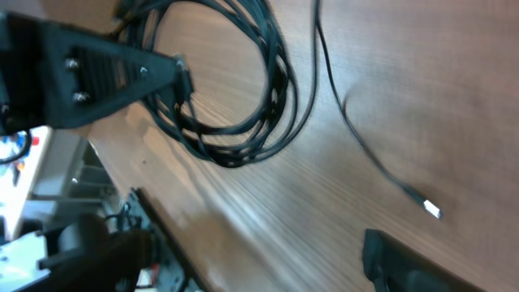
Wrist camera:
Query: How far across, left or right, is the metal-tipped plug near <432, 208> from the jaws? Answer in cm.
Result: 14.9 centimeters right
Query: How far ahead, along the approach direction, is the metal-tipped plug near <432, 208> from the gripper fingers? Answer in cm.
Result: approx. 10.9 centimeters
